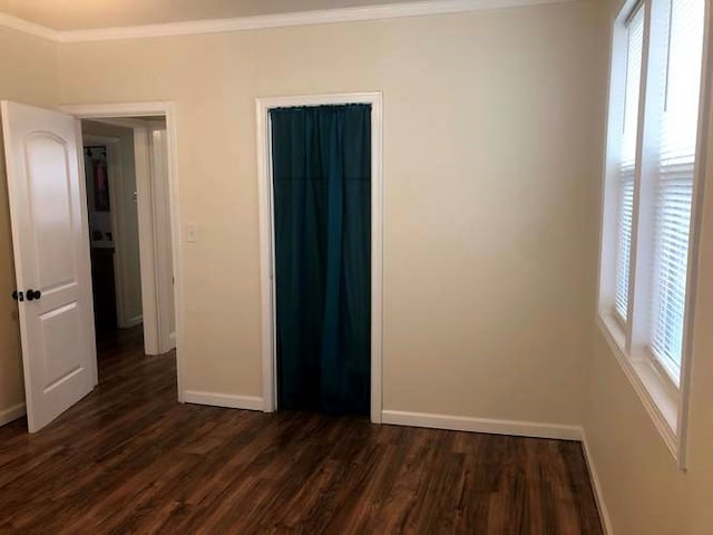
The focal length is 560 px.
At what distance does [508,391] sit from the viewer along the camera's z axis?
3527 millimetres

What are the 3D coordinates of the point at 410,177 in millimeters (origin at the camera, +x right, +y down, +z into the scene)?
(335, -556, 3496)

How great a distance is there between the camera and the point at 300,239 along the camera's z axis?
3.75m

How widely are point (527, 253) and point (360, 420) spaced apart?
154cm

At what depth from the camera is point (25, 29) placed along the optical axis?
368 cm

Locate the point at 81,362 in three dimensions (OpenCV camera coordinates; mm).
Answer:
(-2030, 704, 4168)

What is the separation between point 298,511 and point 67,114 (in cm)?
314

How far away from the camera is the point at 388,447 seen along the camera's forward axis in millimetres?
3389

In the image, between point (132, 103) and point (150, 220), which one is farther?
point (150, 220)

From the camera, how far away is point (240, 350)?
3.99 meters

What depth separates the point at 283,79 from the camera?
363 cm

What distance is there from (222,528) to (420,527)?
91 centimetres

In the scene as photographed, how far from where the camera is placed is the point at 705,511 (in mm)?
1301

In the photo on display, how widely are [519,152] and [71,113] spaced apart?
3108 mm

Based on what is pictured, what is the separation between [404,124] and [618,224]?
136 centimetres

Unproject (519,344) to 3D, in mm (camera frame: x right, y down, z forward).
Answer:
(1006, 477, 3475)

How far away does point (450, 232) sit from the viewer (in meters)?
3.48

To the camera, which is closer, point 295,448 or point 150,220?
point 295,448

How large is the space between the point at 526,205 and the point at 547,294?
1.81 feet

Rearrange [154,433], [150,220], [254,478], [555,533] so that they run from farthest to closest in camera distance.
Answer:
[150,220] > [154,433] > [254,478] > [555,533]

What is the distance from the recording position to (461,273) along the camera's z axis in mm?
3494

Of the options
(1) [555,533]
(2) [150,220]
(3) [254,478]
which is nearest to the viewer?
(1) [555,533]

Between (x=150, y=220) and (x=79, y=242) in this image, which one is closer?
(x=79, y=242)
